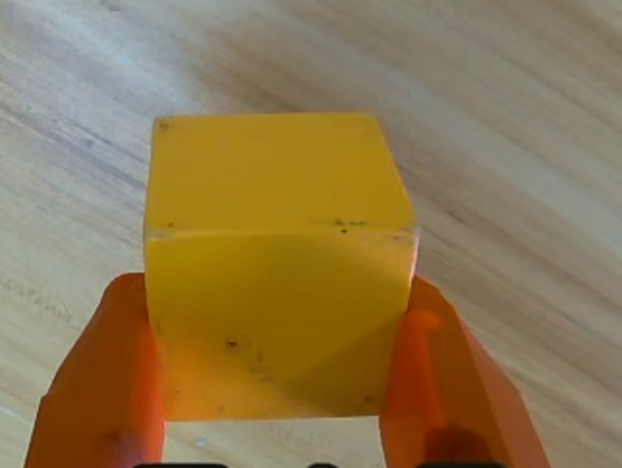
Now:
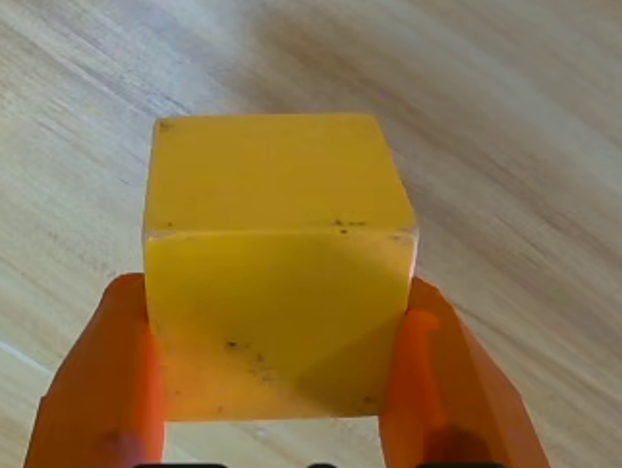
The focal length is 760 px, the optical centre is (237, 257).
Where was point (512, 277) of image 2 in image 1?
[424, 272]
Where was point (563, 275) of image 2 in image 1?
[472, 266]
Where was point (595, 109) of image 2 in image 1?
[484, 105]
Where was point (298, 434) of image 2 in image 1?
[236, 441]
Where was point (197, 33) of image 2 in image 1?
[97, 60]
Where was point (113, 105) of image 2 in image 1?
[22, 135]
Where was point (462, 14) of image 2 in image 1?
[349, 24]
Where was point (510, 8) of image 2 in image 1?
[393, 16]
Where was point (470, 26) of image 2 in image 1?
[357, 35]
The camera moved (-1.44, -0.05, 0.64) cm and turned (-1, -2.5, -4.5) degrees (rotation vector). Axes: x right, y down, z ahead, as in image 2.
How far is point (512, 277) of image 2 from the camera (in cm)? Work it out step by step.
Same point in image 1: (424, 272)
Lens distortion: small
Without the rotation = (424, 272) rotated by (1, 2.5, 4.5) degrees = (458, 275)
Disparity in x = 458 - 512 = -54 px
Pixels from centre = 458 - 237 = 221 px
Depth = (focal length × move right - pixels from centre × move ahead) / disparity = (760 × (-1.44) - 221 × 0.64) / (-54) = (-1094.4 - 141.44) / (-54) = -1235.84 / (-54) = 22.9 cm
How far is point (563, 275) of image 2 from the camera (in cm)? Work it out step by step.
Same point in image 1: (472, 266)
Lens distortion: small
Without the rotation = (472, 266) rotated by (1, 2.5, 4.5) degrees = (508, 273)
Disparity in x = 508 - 563 = -55 px
Pixels from centre = 508 - 237 = 271 px
Depth = (focal length × move right - pixels from centre × move ahead) / disparity = (760 × (-1.44) - 271 × 0.64) / (-55) = (-1094.4 - 173.44) / (-55) = -1267.84 / (-55) = 23.1 cm
